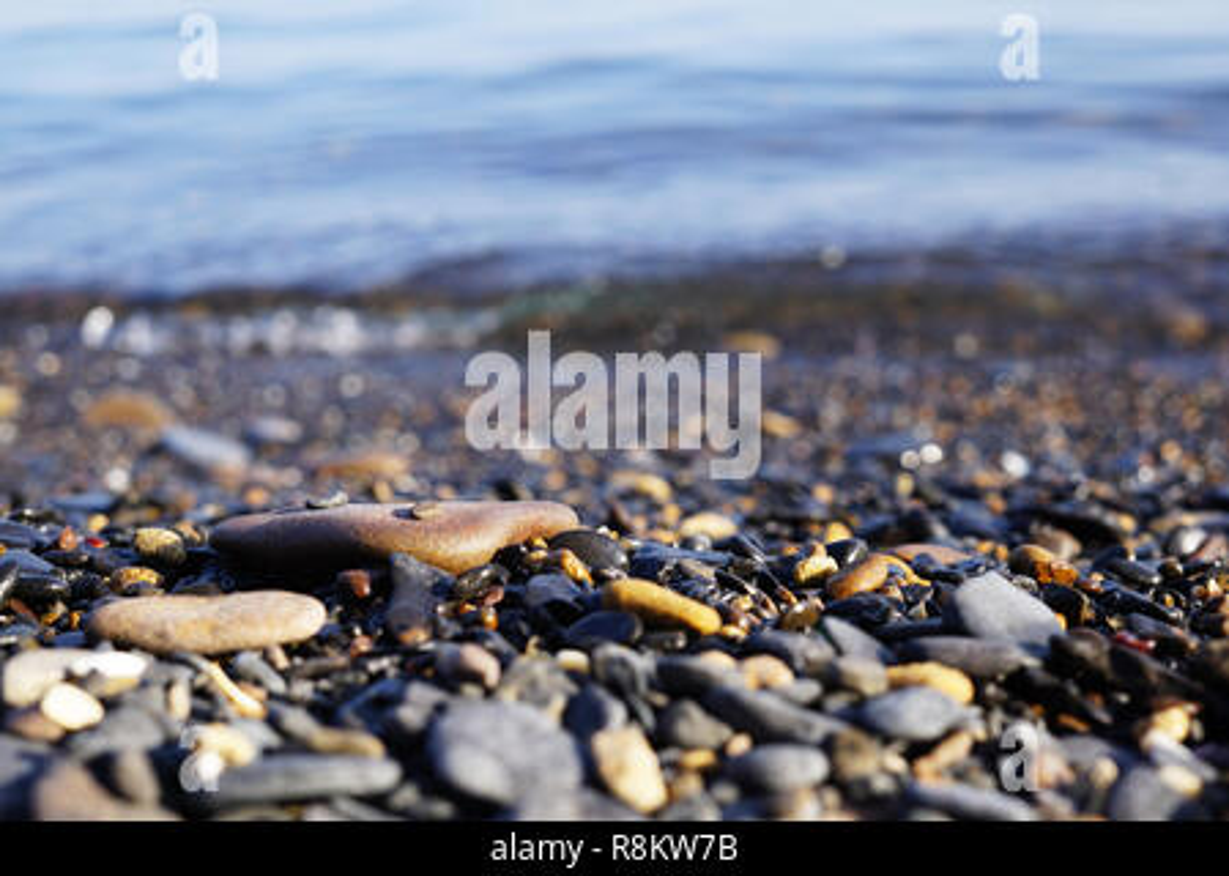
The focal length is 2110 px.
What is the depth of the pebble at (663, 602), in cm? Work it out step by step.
Edges: (605, 584), (722, 629)
Actual size ≈ 3.2 cm
Apparent size = √((722 - 605)² + (629 - 584)²) = 125 px
Depth = focal length · actual size / apparent size = 2110 · 3.2 / 125 = 54.0 cm
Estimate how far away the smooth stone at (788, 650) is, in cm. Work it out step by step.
Edges: (745, 642), (834, 658)
Actual size ≈ 2.2 cm
Apparent size = √((834 - 745)² + (658 - 642)²) = 90 px
Depth = focal length · actual size / apparent size = 2110 · 2.2 / 90 = 51.6 cm
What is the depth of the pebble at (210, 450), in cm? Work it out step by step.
Edges: (160, 436), (250, 464)
Actual size ≈ 5.0 cm
Apparent size = √((250 - 160)² + (464 - 436)²) = 94 px
Depth = focal length · actual size / apparent size = 2110 · 5.0 / 94 = 112.2 cm
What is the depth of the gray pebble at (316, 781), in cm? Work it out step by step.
Edges: (217, 783), (402, 769)
Actual size ≈ 4.1 cm
Apparent size = √((402 - 217)² + (783 - 769)²) = 186 px
Depth = focal length · actual size / apparent size = 2110 · 4.1 / 186 = 46.5 cm
